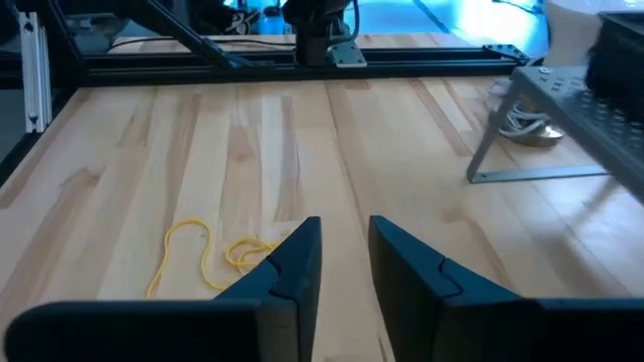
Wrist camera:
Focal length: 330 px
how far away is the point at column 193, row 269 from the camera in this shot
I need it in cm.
Maybe 28.5 centimeters.
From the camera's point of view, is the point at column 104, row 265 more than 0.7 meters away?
nope
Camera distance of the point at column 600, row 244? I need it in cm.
Roughly 32.0 centimeters from the viewpoint.
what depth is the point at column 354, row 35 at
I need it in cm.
55.3 centimeters, roughly.
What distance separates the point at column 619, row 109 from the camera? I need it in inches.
About 9.3 inches from the camera.
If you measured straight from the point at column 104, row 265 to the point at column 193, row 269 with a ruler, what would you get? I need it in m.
roughly 0.079 meters
